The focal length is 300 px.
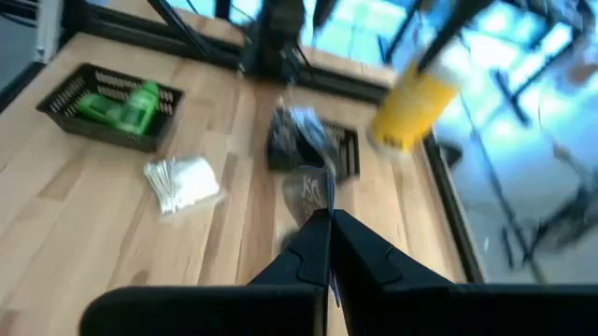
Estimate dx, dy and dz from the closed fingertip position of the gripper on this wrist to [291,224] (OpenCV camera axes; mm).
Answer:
(-32, 66, 347)

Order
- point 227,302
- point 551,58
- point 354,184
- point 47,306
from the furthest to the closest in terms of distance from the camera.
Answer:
point 551,58, point 354,184, point 47,306, point 227,302

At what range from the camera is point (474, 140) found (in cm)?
231.3

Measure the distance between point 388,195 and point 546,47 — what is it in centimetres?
389.5

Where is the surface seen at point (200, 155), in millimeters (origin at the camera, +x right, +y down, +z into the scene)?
(-167, -20, 483)

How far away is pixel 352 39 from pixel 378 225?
255.4 cm

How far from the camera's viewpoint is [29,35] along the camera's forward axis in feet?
1.74

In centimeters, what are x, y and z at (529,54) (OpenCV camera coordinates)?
(250.3, -127.1, 335.0)

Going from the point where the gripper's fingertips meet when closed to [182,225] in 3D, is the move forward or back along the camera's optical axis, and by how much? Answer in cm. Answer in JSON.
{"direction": "forward", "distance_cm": 29.7}

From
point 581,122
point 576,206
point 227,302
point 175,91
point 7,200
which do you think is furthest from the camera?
point 581,122

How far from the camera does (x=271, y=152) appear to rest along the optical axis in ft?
1.59

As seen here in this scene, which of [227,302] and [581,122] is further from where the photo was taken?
[581,122]

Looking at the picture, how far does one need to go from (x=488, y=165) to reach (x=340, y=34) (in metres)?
1.64

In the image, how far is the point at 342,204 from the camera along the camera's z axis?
506mm

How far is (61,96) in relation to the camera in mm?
421

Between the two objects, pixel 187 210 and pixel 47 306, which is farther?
pixel 187 210

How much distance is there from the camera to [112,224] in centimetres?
38.1

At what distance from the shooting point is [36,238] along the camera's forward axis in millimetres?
347

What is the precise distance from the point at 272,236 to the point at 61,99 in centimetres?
35.5

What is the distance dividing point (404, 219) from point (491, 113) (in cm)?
265.2

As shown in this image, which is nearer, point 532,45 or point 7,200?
point 7,200

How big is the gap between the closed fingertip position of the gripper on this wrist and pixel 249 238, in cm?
33.6

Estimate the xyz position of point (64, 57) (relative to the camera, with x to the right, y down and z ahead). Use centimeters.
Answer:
(-42.2, -19.4, 52.4)

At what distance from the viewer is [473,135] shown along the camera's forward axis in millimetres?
2355

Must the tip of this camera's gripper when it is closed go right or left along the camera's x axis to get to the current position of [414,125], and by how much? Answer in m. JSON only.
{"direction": "right", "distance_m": 0.187}

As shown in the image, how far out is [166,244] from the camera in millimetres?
386

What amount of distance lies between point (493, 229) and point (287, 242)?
1800mm
